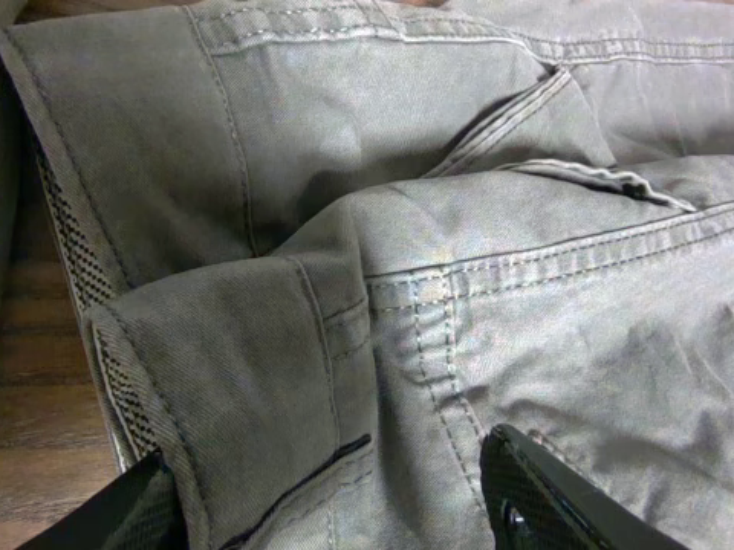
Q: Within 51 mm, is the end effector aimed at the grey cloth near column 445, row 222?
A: Yes
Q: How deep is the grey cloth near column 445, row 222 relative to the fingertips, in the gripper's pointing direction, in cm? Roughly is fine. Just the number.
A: 5
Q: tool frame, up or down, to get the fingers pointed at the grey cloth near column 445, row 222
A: up
